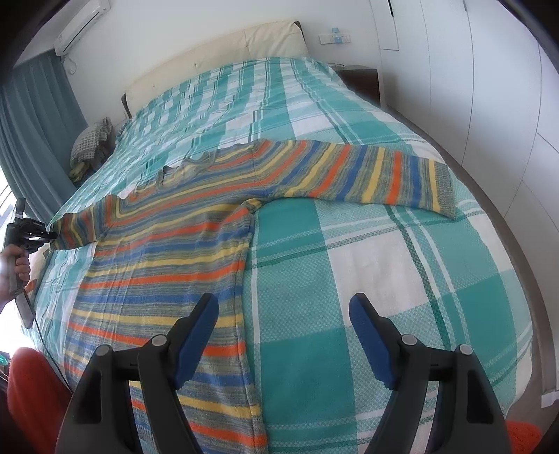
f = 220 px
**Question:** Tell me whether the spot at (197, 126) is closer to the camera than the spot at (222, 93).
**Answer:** yes

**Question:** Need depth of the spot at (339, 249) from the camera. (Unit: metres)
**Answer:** 0.204 metres

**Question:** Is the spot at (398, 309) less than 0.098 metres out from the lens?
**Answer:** no

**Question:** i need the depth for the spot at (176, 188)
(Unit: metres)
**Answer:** 0.380 metres

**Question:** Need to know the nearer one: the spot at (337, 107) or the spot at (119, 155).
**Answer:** the spot at (337, 107)

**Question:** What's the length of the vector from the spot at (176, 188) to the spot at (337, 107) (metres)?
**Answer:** 0.408 metres

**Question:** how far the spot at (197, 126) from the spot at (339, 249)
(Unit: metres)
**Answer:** 0.852 metres

